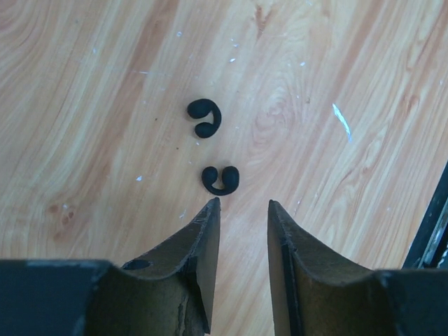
left shift needed to align gripper with the black earbud located at (201, 106)? Answer: Yes.
Teleop check — nudging the hand 2 in forward, would it still be short of the black earbud located at (201, 106)? Answer: Yes.
